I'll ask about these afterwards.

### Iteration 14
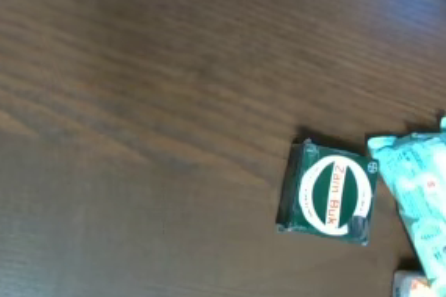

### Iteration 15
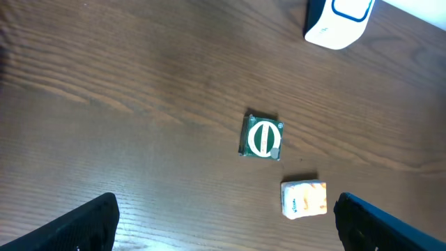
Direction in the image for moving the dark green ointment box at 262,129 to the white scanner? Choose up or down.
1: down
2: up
2

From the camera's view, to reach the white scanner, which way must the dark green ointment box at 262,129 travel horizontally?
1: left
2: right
2

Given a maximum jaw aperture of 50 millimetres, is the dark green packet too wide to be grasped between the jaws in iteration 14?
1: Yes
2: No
1

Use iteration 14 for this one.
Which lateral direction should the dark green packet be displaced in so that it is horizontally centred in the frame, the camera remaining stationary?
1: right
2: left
2

